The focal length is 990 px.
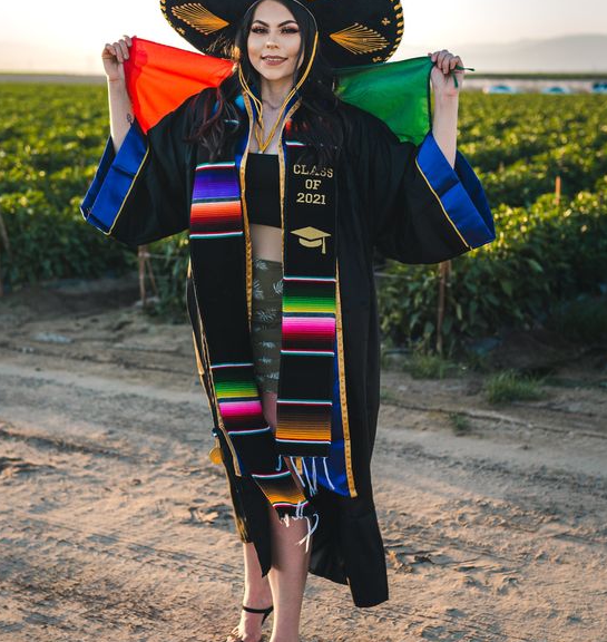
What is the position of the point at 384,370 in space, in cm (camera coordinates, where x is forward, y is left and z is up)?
(661, -54, -33)

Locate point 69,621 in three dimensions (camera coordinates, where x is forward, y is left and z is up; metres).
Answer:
(3.46, 0.82, -1.05)

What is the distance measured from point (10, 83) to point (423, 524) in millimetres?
66659

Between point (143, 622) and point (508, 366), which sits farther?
point (508, 366)

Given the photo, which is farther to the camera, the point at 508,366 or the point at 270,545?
the point at 508,366

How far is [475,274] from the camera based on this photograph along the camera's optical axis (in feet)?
23.1

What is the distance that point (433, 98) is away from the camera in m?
2.91

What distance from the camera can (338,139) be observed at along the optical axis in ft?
9.20

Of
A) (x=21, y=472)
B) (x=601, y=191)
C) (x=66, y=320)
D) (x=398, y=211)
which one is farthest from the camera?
(x=601, y=191)

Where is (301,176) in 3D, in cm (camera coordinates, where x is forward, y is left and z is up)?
(278, 1, 40)

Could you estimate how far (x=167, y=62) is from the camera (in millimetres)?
3103

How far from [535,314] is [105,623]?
4.96 m

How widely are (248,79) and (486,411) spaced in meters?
3.30

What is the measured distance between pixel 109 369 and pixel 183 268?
1705mm

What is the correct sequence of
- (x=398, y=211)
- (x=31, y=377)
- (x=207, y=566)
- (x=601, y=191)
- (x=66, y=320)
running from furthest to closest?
(x=601, y=191) → (x=66, y=320) → (x=31, y=377) → (x=207, y=566) → (x=398, y=211)

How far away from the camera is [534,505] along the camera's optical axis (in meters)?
4.41

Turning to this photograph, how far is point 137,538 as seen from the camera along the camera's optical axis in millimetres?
4078

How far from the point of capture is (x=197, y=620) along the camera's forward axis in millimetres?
3490

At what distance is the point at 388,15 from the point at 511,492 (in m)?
2.43

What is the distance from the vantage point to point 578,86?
67.8m

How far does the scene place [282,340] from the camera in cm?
288

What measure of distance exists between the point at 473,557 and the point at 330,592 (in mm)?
608

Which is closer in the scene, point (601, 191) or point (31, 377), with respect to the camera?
point (31, 377)
